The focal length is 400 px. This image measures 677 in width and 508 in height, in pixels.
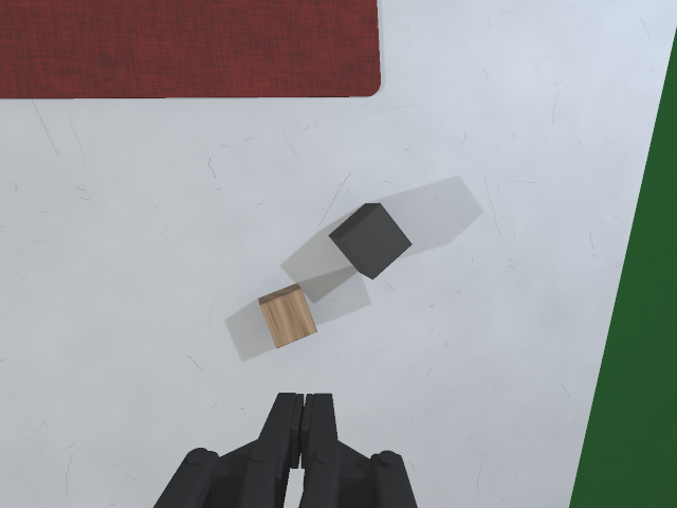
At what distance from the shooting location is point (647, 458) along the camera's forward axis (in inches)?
50.50

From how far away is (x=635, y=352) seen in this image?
1220 mm

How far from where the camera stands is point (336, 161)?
29.9 cm

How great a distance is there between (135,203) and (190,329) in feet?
0.312

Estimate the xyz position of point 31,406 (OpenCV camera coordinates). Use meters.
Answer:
(-0.207, 0.103, 0.269)

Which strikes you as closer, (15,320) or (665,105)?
(15,320)

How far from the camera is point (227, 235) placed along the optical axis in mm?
287

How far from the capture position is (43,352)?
0.267 m

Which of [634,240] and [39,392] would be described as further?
[634,240]

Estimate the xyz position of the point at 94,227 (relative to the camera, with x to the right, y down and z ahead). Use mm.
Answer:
(-162, -18, 266)

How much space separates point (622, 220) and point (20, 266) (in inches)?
18.87

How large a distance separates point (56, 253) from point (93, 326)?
5.4cm

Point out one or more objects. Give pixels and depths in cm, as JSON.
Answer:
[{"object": "block", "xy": [287, 315], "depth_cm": 27.9}]

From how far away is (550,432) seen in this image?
37.4cm

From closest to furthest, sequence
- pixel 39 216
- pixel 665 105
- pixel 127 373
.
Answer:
pixel 39 216, pixel 127 373, pixel 665 105

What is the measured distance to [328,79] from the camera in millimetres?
289

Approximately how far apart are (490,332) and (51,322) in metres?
0.334

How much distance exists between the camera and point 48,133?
254 millimetres
